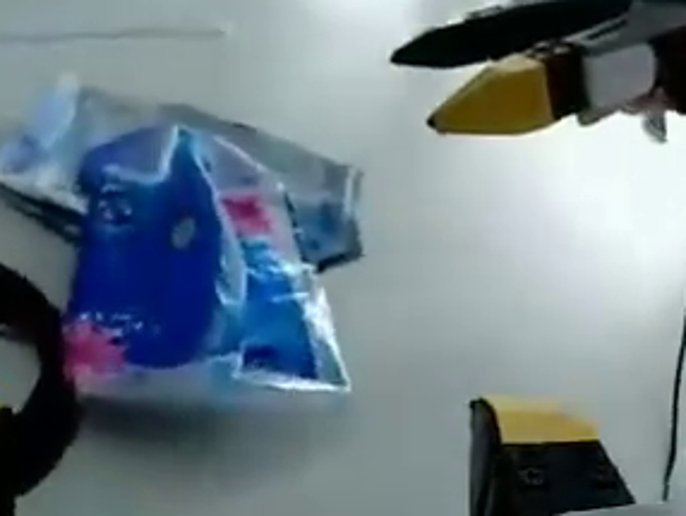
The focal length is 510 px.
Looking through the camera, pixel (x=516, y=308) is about 29.9 cm away.
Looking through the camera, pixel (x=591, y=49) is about 16.5 cm away.
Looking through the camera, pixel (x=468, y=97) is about 17.6 cm away.
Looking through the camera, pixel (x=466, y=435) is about 22.7 cm away.
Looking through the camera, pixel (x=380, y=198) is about 33.7 cm away.
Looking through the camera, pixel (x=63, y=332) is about 17.0 cm away.
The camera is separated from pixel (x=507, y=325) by 28.6 cm.
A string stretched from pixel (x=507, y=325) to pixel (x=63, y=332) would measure 23.1 cm.
